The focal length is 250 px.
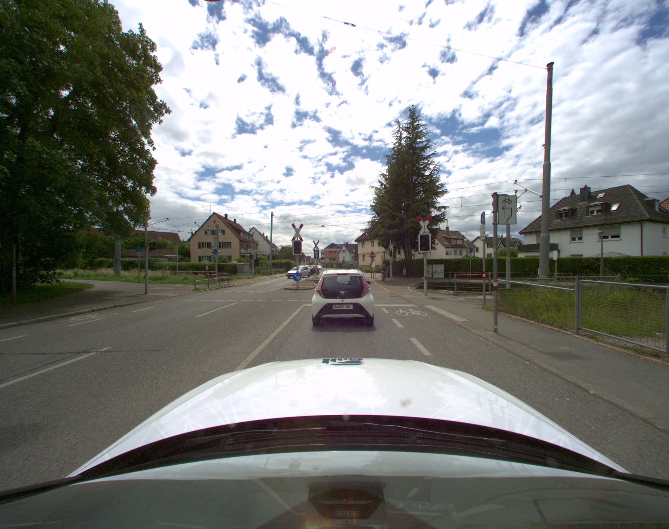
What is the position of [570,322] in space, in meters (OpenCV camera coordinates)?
(5.25, 1.33, 5.68)

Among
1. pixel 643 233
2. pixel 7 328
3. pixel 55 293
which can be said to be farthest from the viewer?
pixel 643 233

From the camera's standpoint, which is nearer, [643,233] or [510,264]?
[510,264]

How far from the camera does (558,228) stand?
31901 mm

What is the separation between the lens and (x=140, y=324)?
6914 millimetres

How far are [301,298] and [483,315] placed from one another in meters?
7.68

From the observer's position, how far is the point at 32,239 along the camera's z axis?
1213 cm

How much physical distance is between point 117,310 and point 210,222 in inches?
1940

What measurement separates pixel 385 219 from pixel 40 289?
24168 millimetres

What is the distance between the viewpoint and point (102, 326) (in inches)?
266

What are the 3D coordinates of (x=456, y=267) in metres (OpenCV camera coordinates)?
(11.82, 0.50, 25.25)

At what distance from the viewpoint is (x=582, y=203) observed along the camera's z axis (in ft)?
106

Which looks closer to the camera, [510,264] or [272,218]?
[510,264]

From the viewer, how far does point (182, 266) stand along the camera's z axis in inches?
1421

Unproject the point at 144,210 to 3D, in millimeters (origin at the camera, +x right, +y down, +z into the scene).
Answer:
(-11599, -3111, 14912)

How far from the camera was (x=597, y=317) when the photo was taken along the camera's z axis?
240 inches

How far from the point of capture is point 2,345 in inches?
207

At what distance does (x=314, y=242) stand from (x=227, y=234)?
3246 centimetres

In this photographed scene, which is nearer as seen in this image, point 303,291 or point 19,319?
point 19,319

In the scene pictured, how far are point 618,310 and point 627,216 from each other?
32.5 metres

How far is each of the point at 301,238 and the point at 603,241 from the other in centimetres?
3460

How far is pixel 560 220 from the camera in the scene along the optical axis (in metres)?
32.6

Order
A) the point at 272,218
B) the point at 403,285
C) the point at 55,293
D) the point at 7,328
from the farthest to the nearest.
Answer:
1. the point at 272,218
2. the point at 403,285
3. the point at 55,293
4. the point at 7,328
